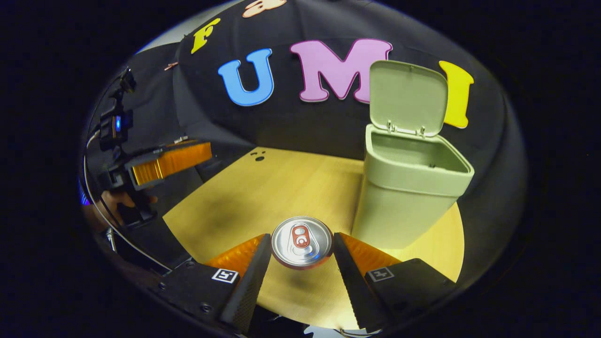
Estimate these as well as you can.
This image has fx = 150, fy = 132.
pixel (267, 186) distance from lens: 57.7 cm.
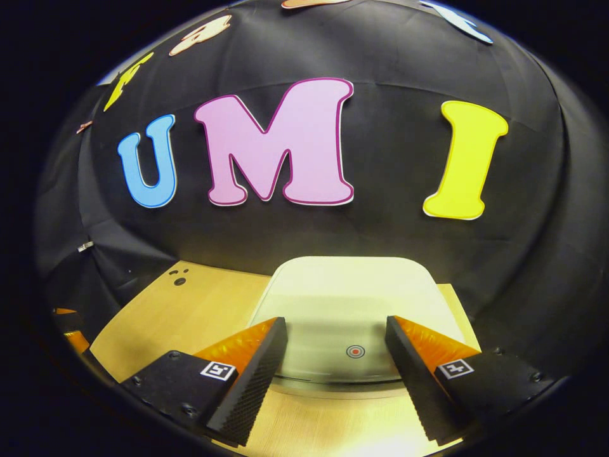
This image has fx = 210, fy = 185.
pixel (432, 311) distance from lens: 15.7 cm.
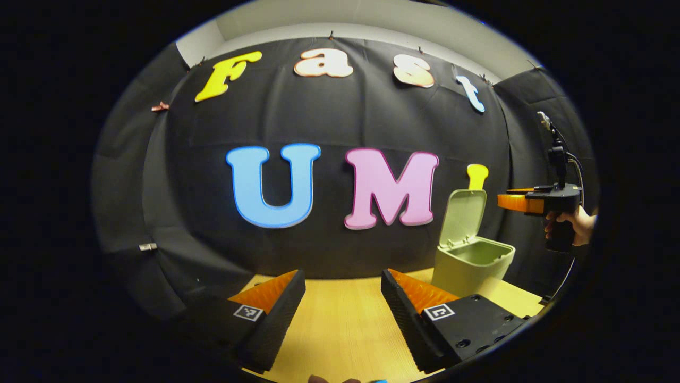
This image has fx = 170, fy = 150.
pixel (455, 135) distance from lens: 55.1 cm.
